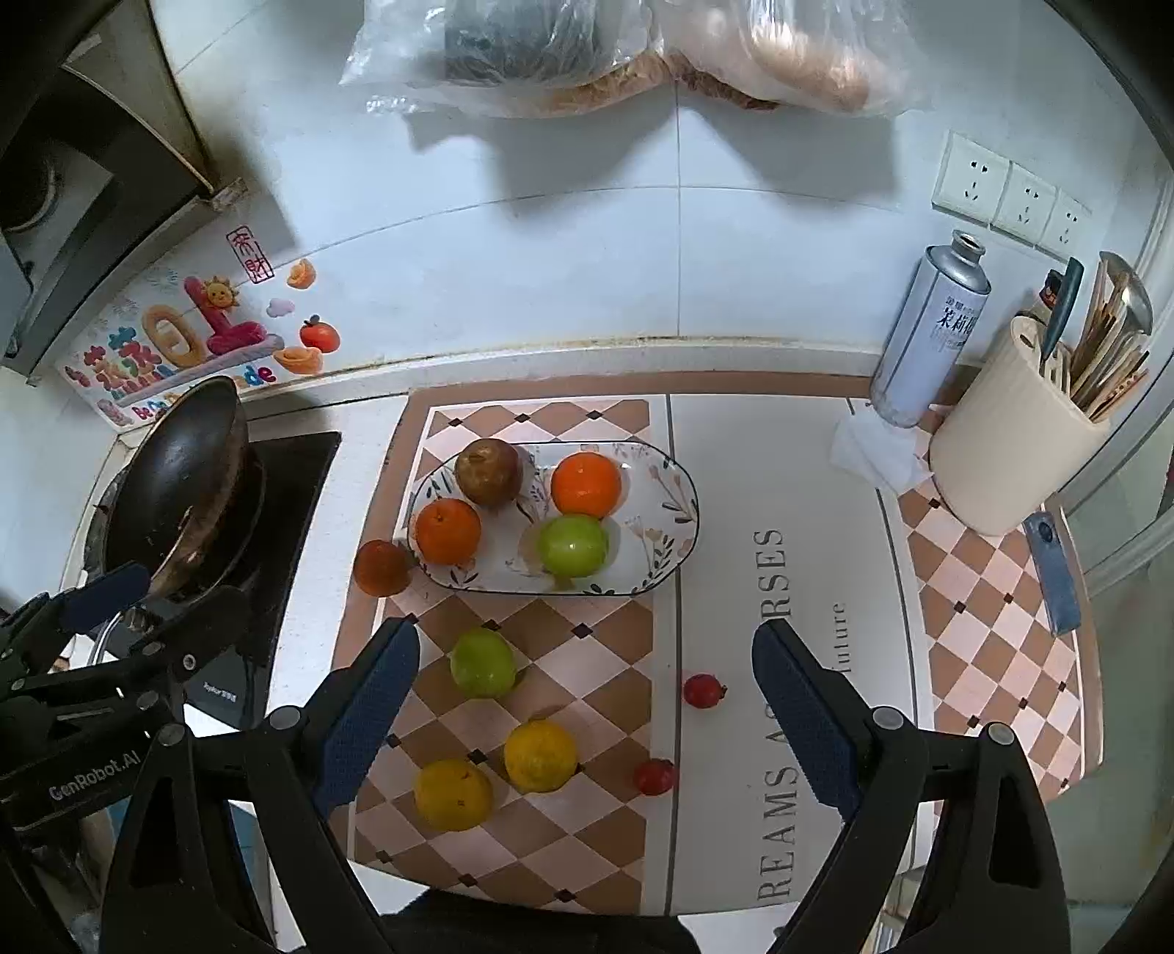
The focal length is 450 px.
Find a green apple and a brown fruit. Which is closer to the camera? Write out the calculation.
Green apple: at (572, 545), depth ≈ 36.5 cm
Brown fruit: at (488, 472), depth ≈ 40.6 cm
Depths: 36.5 < 40.6
Closer: green apple
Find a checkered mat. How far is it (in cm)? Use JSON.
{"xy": [587, 661], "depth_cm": 37.1}
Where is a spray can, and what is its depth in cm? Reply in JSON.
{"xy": [927, 338], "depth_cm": 34.3}
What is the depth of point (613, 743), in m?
0.33
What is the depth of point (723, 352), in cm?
49.2
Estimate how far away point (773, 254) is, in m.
0.38
